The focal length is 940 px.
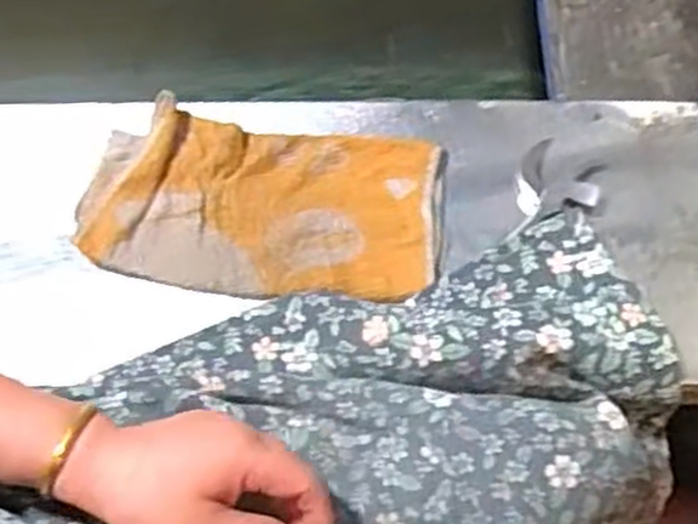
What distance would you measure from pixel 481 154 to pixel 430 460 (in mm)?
239

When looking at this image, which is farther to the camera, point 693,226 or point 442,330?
point 693,226

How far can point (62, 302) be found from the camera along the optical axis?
2.230ft

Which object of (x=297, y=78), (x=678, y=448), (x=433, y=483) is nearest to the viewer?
(x=433, y=483)

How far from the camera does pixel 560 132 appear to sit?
687 millimetres

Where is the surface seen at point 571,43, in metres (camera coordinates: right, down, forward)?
(0.176, -0.173, 0.740)

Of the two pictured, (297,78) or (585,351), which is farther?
(297,78)

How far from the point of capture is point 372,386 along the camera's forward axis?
58.2 cm

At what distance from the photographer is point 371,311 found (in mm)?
605

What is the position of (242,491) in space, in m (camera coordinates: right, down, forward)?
(-0.056, 0.122, 0.498)

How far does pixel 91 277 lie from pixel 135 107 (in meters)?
0.13

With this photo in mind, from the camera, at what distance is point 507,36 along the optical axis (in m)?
0.75

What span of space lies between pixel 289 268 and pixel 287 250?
0.01m

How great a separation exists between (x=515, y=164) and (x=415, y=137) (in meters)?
0.08

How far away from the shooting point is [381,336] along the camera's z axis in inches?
23.57

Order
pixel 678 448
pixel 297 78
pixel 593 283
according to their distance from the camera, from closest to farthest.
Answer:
pixel 593 283, pixel 297 78, pixel 678 448

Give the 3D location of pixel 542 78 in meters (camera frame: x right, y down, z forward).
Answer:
(0.152, -0.144, 0.733)

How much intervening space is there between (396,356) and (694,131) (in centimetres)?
29.4

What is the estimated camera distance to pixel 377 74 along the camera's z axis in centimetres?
74.6

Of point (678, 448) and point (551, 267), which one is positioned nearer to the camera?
point (551, 267)

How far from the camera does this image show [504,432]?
56.3 centimetres

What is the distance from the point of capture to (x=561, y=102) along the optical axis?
0.70m

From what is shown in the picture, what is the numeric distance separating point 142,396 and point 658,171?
394 millimetres
